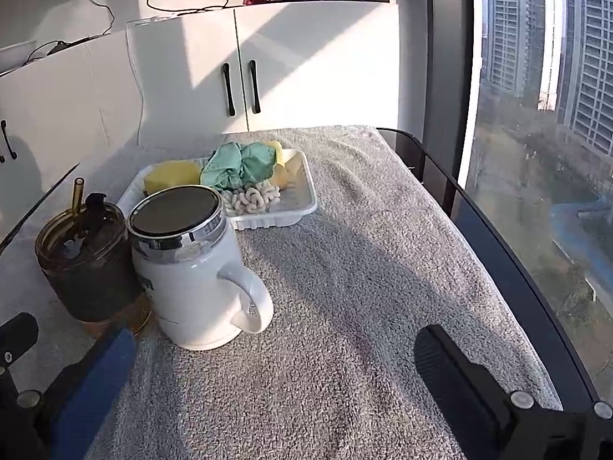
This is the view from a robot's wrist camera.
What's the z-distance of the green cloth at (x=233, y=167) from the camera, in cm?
roughly 41.6 cm

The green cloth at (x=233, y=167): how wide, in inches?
roughly 2.3 in

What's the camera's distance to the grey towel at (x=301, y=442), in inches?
roughly 8.1 in

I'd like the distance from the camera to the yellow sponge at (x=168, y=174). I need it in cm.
roughly 45.9 cm

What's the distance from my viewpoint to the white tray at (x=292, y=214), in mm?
roughly 388 mm

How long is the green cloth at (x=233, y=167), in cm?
roughly 8.8 cm

